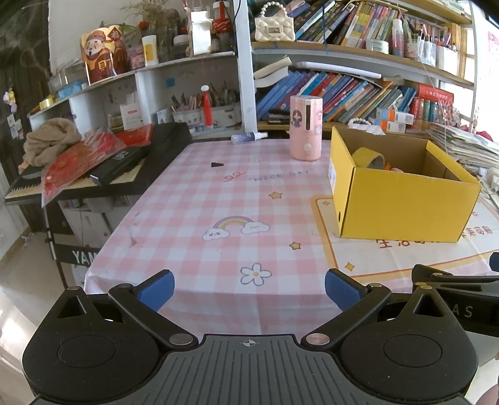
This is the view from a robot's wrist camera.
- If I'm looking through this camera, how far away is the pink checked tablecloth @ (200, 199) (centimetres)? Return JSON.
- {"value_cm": 45.3}
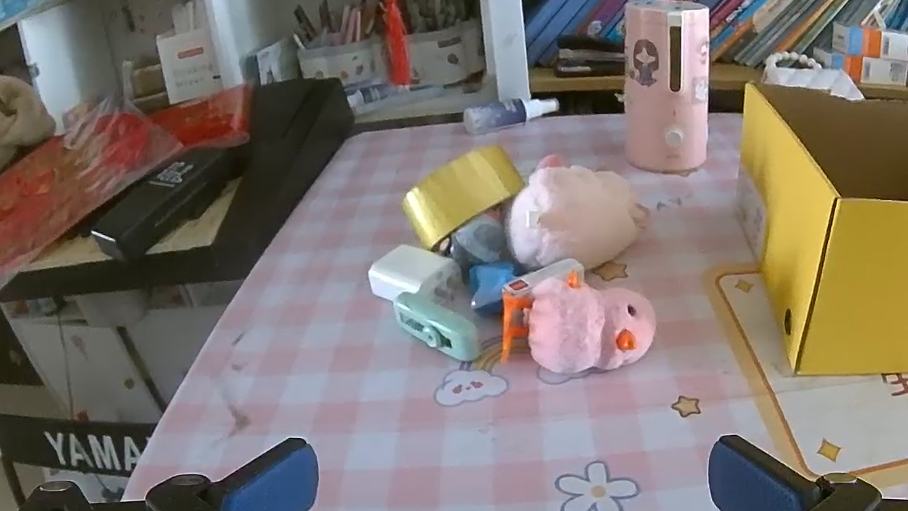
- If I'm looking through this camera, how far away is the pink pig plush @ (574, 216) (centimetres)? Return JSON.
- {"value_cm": 39.5}
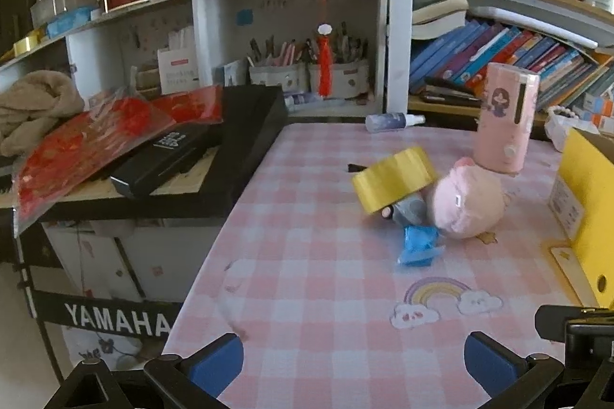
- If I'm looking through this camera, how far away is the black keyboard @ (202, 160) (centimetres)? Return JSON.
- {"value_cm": 48.7}
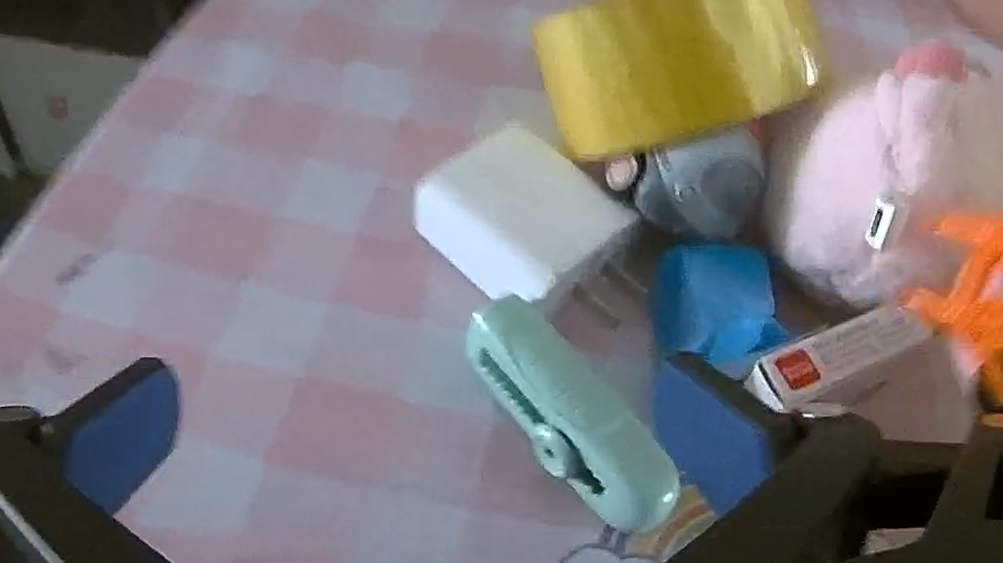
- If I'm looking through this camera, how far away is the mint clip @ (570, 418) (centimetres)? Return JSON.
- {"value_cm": 18.9}
